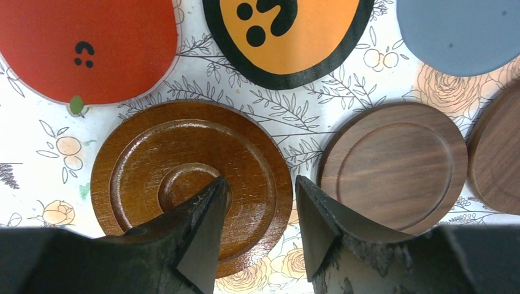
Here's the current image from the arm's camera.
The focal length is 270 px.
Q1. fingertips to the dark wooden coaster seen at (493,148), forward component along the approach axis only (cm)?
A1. about 1.7 centimeters

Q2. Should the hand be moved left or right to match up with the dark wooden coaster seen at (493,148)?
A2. right

